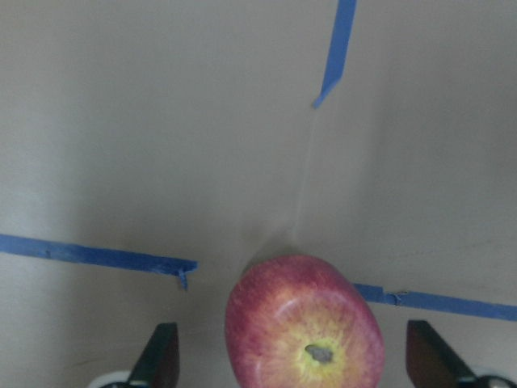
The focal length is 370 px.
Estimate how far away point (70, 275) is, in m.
0.20
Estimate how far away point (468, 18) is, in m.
0.21
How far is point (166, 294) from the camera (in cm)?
21.1
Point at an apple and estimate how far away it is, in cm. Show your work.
Position in the image: (302, 329)
Edge pixels: (225, 321), (376, 321)
Apparent span = 376 - 225 = 151 px
Actual span: about 6.7 cm
Depth = focal length * actual span / apparent span = 370 * 6.7 / 151 = 16.4 cm
